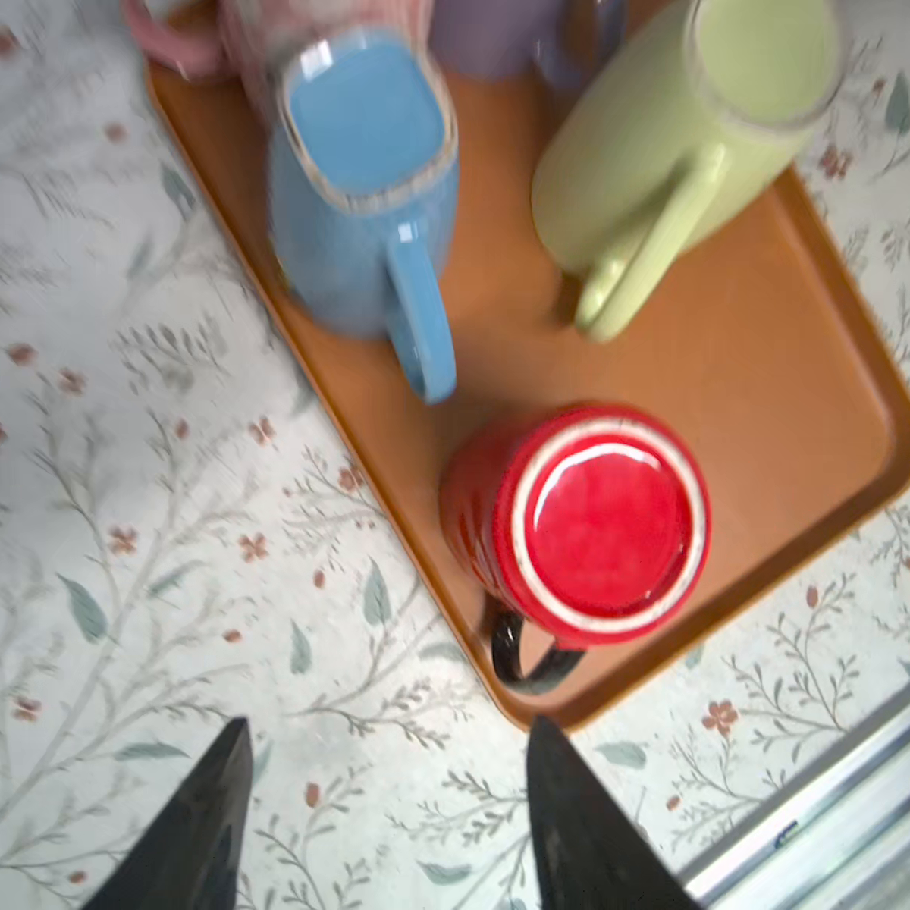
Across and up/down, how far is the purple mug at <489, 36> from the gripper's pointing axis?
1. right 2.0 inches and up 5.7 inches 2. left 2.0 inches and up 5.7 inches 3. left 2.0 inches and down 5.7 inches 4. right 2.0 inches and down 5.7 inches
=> 1.
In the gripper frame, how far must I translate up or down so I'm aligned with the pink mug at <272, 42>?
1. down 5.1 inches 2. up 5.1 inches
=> 2.
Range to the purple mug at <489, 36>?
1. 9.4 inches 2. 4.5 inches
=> 1.
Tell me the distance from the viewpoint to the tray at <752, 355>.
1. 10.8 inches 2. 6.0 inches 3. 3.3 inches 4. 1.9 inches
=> 1.
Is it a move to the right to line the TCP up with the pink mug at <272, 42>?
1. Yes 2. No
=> 2.
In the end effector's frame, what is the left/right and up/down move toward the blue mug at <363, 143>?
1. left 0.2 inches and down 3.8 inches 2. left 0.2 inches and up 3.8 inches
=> 2.
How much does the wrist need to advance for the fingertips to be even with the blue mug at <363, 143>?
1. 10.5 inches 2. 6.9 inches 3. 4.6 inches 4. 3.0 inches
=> 3.
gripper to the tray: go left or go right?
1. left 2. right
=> 2.
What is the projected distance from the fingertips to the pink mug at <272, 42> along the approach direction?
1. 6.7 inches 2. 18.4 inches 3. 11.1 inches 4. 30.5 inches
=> 1.
